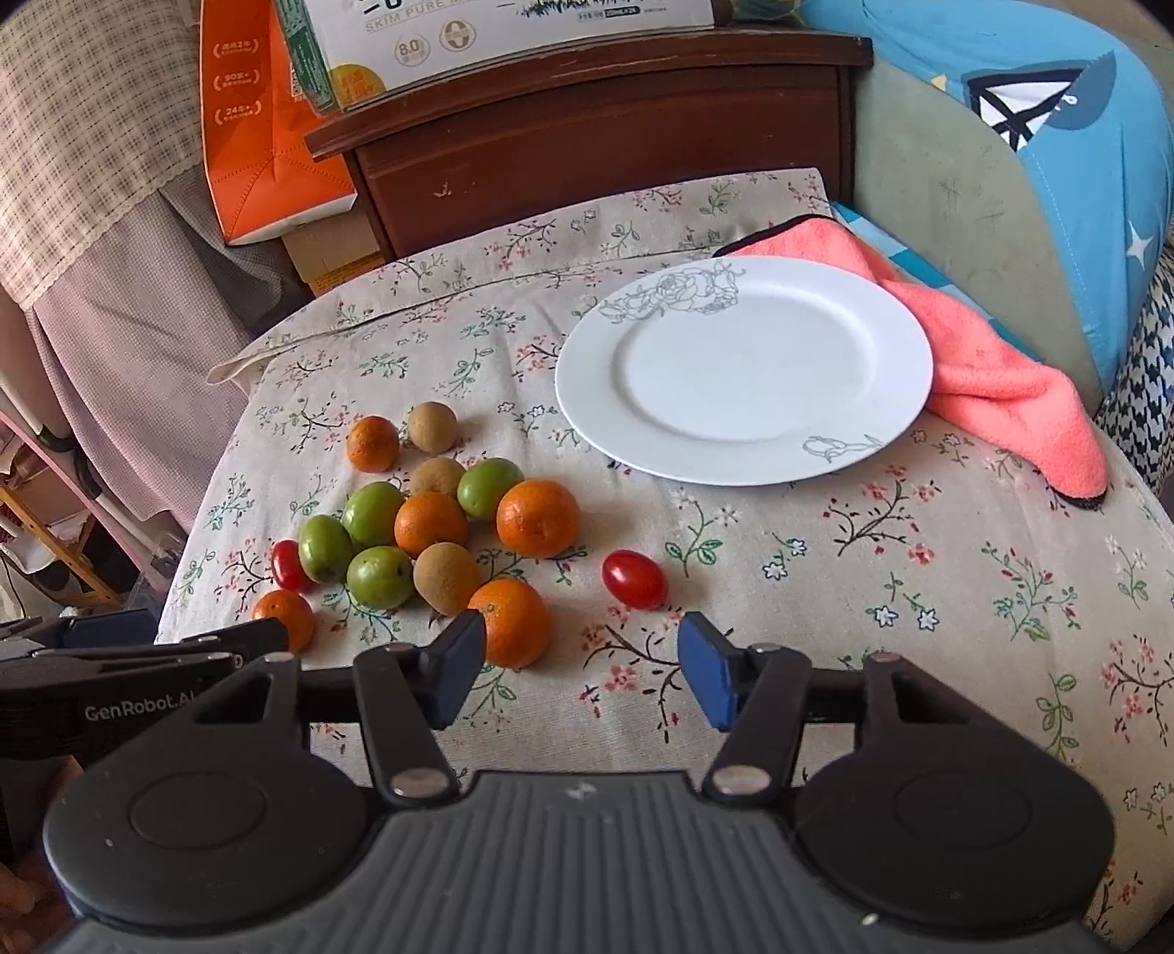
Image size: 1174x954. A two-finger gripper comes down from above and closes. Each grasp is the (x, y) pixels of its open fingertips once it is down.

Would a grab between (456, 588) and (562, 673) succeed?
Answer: No

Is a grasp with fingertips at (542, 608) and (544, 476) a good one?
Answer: Yes

